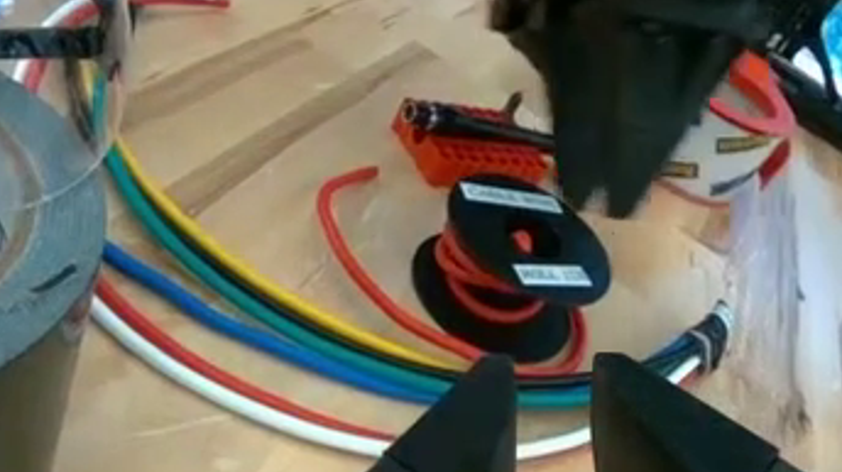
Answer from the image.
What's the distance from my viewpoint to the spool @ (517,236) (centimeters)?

28.7 cm.

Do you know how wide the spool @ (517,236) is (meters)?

0.052 m.

